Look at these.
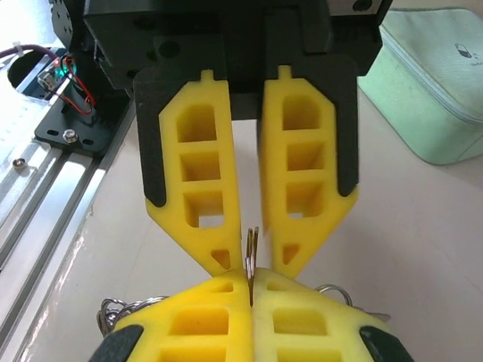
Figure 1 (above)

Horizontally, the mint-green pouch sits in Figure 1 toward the right.
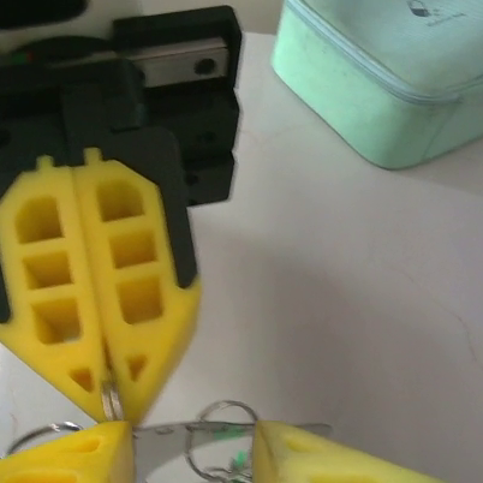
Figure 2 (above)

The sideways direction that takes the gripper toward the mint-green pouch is right.
